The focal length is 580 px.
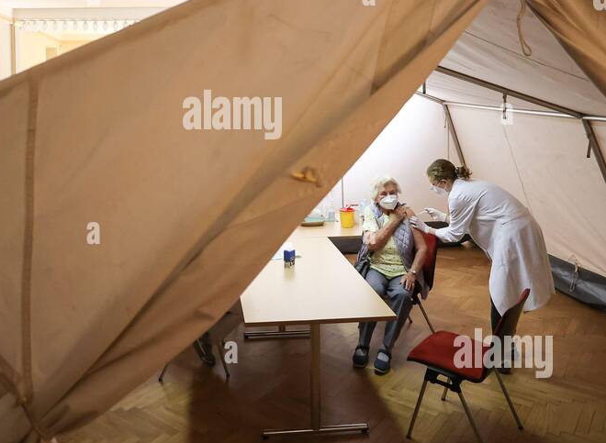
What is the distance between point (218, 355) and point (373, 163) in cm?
391

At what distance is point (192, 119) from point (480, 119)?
503cm

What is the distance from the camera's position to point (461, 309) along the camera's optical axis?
5.44 metres

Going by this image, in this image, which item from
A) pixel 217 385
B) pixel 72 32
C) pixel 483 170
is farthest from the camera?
pixel 72 32

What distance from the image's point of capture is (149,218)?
142 cm

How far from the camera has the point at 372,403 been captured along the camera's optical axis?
12.3ft

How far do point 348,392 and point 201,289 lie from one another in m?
2.65

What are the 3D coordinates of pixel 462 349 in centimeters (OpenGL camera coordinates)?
(82, -66, -331)

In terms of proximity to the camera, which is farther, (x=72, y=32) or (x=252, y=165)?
(x=72, y=32)

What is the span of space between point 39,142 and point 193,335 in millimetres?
606

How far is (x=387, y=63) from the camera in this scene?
159 cm

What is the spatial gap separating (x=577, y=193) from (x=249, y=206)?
4.30m

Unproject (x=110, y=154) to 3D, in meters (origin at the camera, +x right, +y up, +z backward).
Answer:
(-0.48, 0.17, -1.39)

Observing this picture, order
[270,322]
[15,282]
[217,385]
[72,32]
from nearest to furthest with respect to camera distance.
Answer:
[15,282] → [270,322] → [217,385] → [72,32]

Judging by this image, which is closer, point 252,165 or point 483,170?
point 252,165

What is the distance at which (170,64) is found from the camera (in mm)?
1408

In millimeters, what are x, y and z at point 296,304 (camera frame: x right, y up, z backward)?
(-52, -459, -3407)

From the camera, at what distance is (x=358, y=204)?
7184mm

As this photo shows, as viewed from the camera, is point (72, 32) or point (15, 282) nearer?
point (15, 282)

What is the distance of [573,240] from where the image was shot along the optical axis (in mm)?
5510

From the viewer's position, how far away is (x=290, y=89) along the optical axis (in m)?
1.49

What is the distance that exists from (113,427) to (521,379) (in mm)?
2599

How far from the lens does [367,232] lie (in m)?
4.70
